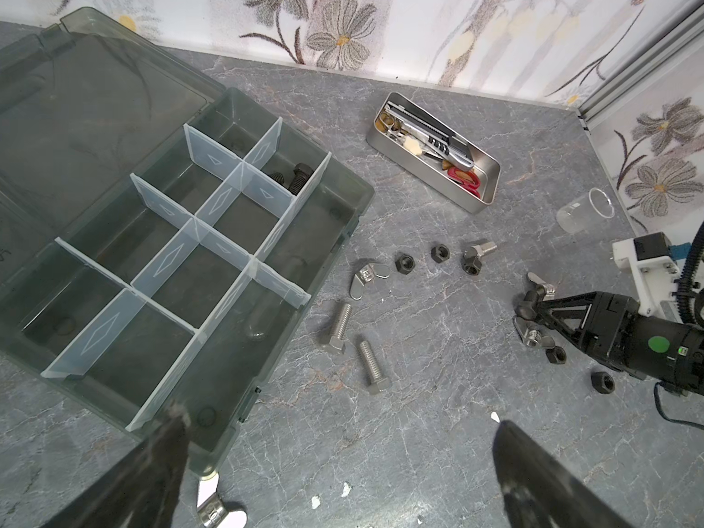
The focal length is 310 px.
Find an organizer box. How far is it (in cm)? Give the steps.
Pixel: (234, 367)
Edges: (10, 359), (192, 66)
Apparent size = √((192 - 10)² + (359 - 66)²) = 345 px
Actual size ≈ 31.8 cm
Depth = focal length · actual size / apparent size = 310 · 31.8 / 345 = 28.6 cm
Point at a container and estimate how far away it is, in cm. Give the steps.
Pixel: (139, 338)
Edges: (11, 360), (190, 65)
Apparent size = √((190 - 11)² + (360 - 65)²) = 345 px
Actual size ≈ 31.9 cm
Depth = focal length · actual size / apparent size = 310 · 31.9 / 345 = 28.7 cm
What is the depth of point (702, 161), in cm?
54.1
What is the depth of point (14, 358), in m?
0.211
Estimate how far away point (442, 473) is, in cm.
31.7
